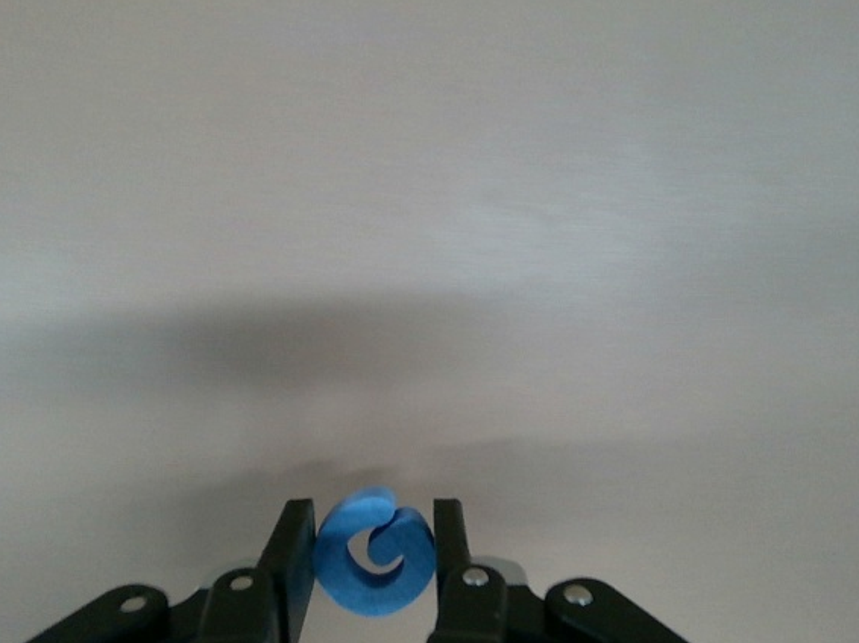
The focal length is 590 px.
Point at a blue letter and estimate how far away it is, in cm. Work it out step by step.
Location: (374, 557)
Opposite edges: (331, 597), (417, 511)
Apparent size = sqrt((417 - 331)**2 + (597 - 511)**2) = 122 px
Physical size ~ 3.1 cm
Depth = focal length * physical size / apparent size = 590 * 3.1 / 122 = 15.0 cm
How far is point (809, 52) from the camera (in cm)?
19.3
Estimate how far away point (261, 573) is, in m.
0.119
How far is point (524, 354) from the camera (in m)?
0.200
